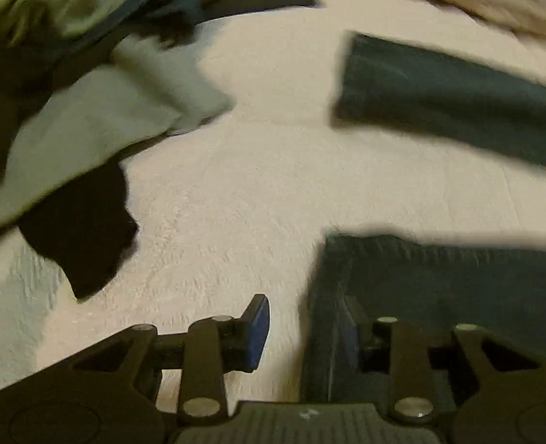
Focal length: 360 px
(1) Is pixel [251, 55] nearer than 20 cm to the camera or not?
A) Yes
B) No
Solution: B
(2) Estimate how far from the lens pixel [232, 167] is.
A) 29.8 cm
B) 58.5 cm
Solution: A
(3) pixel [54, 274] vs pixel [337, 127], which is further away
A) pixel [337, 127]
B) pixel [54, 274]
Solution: A
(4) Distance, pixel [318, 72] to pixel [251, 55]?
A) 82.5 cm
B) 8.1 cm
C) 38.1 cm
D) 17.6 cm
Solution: B
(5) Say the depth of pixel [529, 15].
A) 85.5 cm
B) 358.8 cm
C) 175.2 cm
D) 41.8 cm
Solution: D
